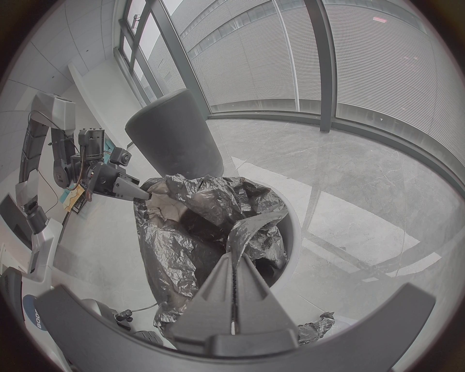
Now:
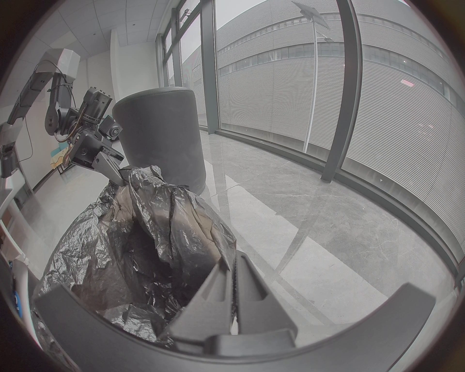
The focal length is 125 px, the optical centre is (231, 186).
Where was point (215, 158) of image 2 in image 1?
[220, 141]
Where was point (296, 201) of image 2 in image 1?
[304, 155]
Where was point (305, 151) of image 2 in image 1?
[298, 109]
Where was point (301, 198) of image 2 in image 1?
[308, 152]
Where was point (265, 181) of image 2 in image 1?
[273, 146]
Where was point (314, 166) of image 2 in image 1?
[311, 121]
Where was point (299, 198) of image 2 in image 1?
[306, 152]
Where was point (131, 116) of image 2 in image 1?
[147, 128]
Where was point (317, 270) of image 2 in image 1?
[337, 202]
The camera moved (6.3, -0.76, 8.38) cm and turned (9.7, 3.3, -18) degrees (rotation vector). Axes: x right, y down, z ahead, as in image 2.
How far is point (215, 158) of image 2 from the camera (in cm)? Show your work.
In image 1: (220, 141)
Lens distortion: small
With the camera's turn undone = (220, 141) rotated by (-9.7, -3.3, 18) degrees = (224, 161)
Shift in x = 224 - 215 = 9 px, too small to triangulate
Depth by eye ~ 82.8 cm
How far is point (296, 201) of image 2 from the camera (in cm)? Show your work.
In image 1: (304, 155)
Lens distortion: too large to triangulate
Depth by eye ~ 45.4 cm
